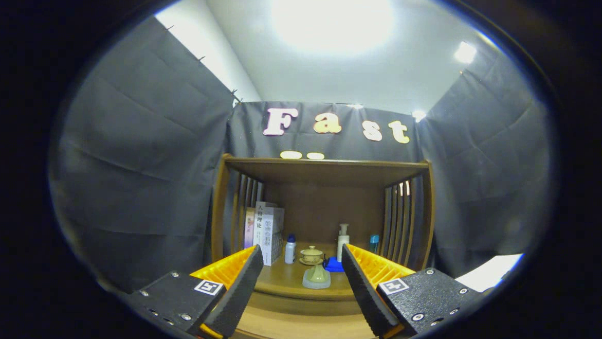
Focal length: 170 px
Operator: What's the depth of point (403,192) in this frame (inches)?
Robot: Somewhere near 18.6 in.
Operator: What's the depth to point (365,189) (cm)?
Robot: I'd estimate 67.7 cm.
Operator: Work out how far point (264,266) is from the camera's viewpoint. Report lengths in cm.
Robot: Roughly 47.6 cm from the viewpoint.
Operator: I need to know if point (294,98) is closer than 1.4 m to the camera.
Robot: No
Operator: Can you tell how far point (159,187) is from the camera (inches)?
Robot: Depth: 26.7 in.
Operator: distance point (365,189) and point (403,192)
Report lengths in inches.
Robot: Somewhere around 8.4 in.
